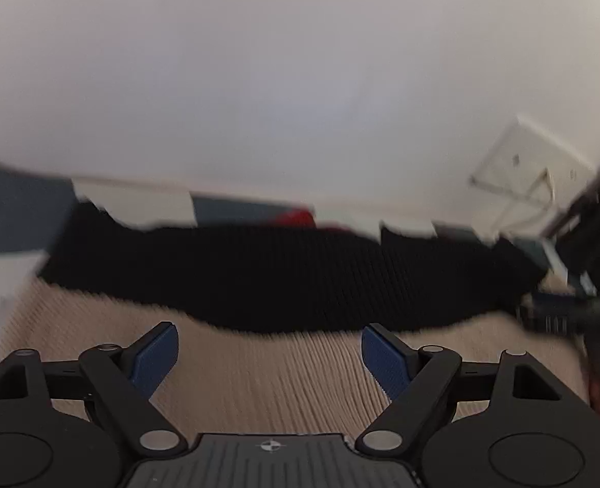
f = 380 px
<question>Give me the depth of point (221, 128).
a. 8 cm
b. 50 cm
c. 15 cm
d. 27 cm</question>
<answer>d. 27 cm</answer>
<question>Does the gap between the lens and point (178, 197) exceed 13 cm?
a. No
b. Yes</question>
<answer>b. Yes</answer>
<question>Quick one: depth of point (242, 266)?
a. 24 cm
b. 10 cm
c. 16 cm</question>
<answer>a. 24 cm</answer>
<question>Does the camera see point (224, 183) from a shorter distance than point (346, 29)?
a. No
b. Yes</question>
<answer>a. No</answer>
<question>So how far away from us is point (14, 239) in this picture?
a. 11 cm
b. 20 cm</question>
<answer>b. 20 cm</answer>
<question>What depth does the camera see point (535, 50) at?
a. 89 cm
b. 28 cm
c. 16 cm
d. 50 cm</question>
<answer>b. 28 cm</answer>
